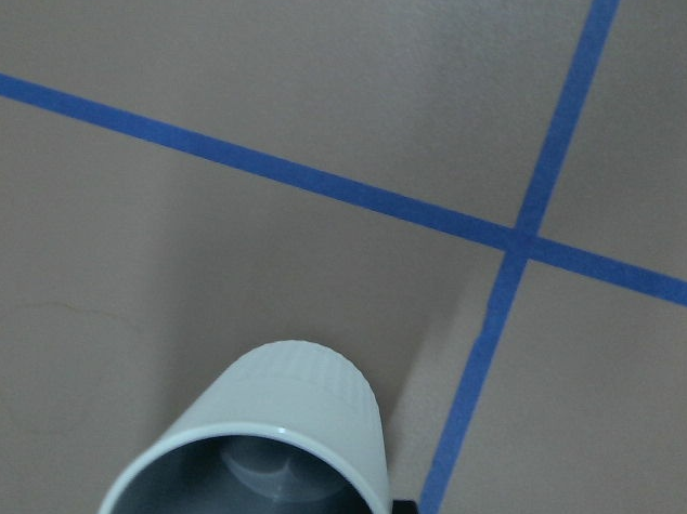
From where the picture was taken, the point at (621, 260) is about 0.21 m away.
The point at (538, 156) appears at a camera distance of 0.21 m.
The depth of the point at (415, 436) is 0.23 m.
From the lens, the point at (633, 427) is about 0.22 m away.
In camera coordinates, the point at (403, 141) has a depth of 0.22 m.
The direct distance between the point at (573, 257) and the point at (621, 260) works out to 0.02 m.
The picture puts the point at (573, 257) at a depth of 0.21 m.
